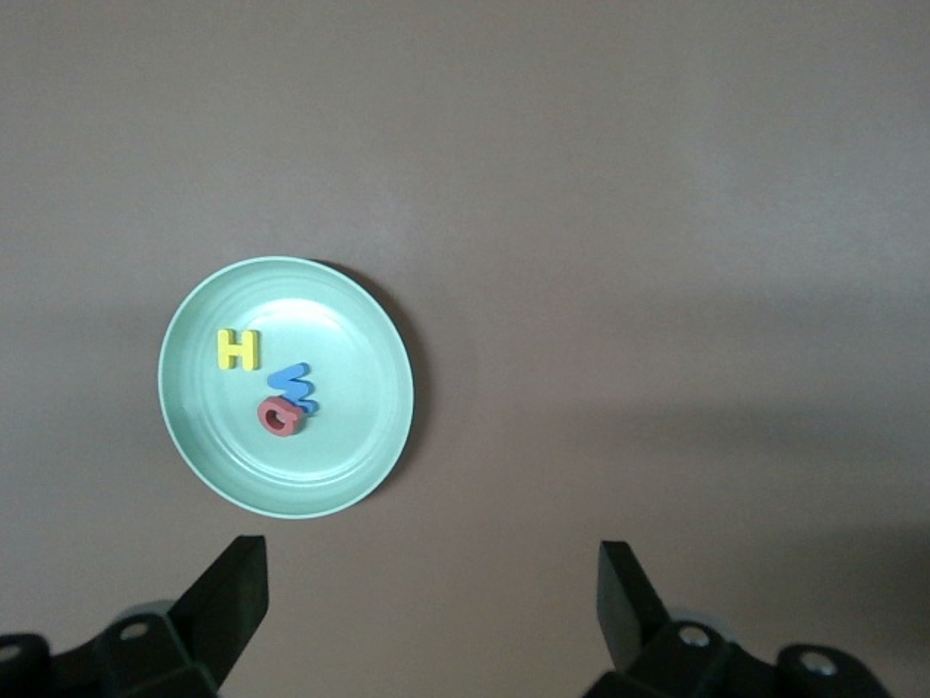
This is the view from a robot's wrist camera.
teleop check: sideways distance from claw to the mint green plate seen at (314,319) (centimeters)? Answer in JSON. Positive means right. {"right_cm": -10.8}
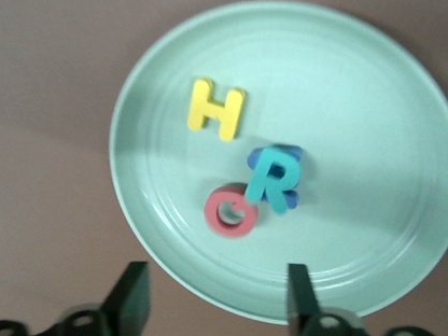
teleop check: sideways distance from claw to the mint green plate seen at (334,91) (centimeters)? Answer in JSON. Use signs: + is right. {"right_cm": 6.0}
